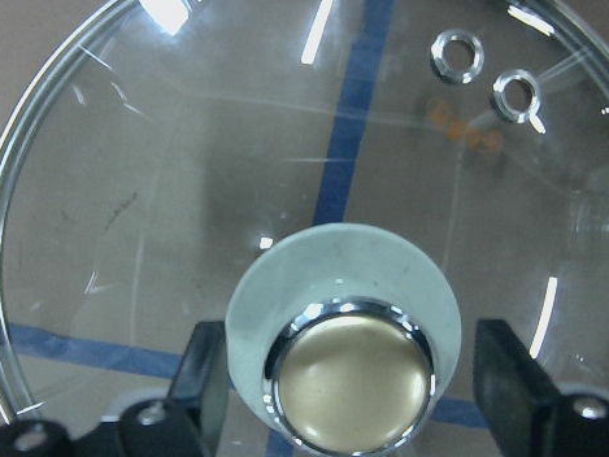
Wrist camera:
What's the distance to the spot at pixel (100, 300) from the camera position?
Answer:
23.1 centimeters
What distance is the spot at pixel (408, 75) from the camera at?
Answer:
21.5 centimeters
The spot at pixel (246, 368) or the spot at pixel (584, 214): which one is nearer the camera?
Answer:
the spot at pixel (246, 368)
